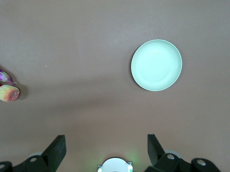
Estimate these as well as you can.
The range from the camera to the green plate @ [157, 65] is sixty-two centimetres.
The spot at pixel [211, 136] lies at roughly seventy-one centimetres from the camera.
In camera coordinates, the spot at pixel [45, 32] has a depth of fifty-nine centimetres.
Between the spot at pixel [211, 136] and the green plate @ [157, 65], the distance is forty-eight centimetres.
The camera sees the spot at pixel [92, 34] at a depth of fifty-nine centimetres.
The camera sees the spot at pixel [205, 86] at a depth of sixty-five centimetres.
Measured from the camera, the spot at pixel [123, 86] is sixty-five centimetres away.
